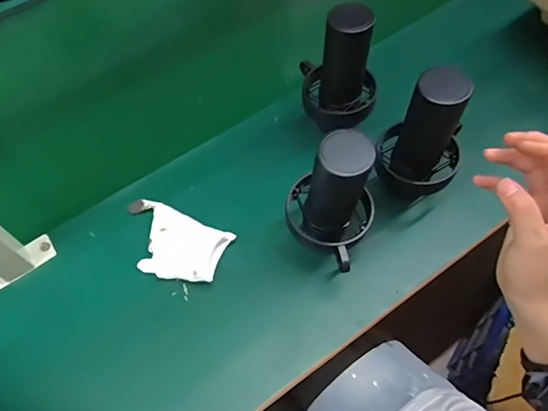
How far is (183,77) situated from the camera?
130.4 cm

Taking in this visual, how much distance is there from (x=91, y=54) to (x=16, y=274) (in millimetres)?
908

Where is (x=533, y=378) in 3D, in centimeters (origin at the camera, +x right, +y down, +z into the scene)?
(21.7, 14.5, 36.2)

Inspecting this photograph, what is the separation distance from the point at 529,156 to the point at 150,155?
1.267m

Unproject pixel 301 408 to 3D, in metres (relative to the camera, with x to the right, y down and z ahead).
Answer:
(0.039, 0.290, 0.601)

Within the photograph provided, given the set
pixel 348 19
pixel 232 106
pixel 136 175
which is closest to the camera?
pixel 348 19

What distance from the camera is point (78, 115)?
1.350m

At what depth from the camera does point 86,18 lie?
118.0 centimetres

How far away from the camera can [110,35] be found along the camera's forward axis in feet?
4.006

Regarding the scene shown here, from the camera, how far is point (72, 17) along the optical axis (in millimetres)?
1171

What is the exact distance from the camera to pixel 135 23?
1.200m

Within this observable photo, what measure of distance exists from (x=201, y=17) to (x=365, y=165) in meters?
0.922

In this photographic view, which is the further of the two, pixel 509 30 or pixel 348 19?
pixel 509 30

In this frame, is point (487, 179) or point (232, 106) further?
point (232, 106)

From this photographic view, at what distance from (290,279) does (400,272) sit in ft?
0.610

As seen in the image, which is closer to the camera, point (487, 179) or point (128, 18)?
point (487, 179)

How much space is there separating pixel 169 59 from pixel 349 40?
880mm

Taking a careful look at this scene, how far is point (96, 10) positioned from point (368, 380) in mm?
1130

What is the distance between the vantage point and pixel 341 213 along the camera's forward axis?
491 millimetres

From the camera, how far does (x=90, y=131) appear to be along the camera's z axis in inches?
54.37

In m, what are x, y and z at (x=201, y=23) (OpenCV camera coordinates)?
(-0.193, -0.477, 1.177)

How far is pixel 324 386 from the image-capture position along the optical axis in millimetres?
580

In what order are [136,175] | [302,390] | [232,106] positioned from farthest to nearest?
[136,175] > [232,106] > [302,390]
